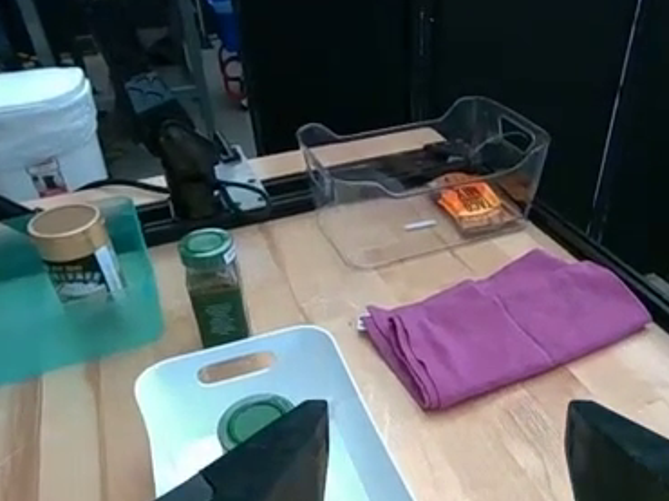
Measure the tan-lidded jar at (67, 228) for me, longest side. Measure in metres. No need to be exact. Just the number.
0.08
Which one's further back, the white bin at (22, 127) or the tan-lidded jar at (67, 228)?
white bin
